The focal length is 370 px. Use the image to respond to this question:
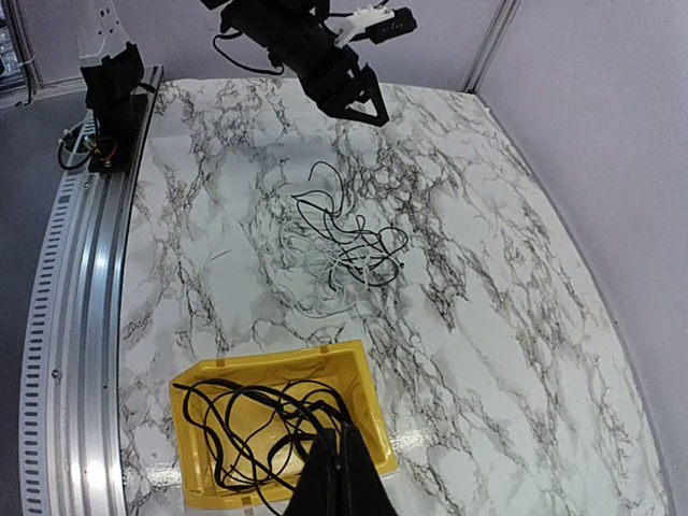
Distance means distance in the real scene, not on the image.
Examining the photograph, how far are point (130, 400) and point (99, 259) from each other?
182 millimetres

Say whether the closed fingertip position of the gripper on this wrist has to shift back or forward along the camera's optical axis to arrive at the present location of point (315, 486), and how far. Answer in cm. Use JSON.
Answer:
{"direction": "back", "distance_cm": 2.9}

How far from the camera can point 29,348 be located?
314 millimetres

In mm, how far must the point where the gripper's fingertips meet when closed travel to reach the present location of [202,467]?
240

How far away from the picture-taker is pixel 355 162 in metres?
0.56

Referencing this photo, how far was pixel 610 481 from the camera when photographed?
340 millimetres

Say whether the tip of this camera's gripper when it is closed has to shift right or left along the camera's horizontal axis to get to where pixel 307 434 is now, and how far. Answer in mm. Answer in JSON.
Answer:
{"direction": "left", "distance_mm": 27}

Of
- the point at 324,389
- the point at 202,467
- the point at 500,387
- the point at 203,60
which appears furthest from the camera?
the point at 203,60

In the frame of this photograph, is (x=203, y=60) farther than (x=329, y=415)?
Yes

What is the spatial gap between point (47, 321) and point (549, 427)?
24.46 inches

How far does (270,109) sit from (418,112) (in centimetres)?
29.2

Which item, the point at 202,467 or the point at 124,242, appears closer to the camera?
the point at 202,467

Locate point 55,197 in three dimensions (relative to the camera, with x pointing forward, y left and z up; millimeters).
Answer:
(429, 407, 84)

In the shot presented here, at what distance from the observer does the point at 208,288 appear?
403mm

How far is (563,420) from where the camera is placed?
1.260 ft

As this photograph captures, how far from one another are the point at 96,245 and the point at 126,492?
0.30 meters

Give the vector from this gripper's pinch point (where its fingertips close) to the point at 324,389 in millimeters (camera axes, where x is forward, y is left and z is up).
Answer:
(263, 12, -84)

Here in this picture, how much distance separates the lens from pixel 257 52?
67.3cm

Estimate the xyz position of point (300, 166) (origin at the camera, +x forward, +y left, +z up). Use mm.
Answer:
(539, 52, 132)

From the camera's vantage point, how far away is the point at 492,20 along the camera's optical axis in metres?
0.69

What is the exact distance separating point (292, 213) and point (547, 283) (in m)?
0.40

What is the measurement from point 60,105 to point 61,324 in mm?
469

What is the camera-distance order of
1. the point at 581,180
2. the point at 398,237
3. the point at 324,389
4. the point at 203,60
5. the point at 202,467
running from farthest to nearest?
the point at 203,60, the point at 581,180, the point at 398,237, the point at 324,389, the point at 202,467

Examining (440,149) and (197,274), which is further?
(440,149)

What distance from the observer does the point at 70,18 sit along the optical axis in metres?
0.49

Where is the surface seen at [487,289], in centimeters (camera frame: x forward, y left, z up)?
(47.6, -20.8, -4.7)

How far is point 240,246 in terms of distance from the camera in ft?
1.45
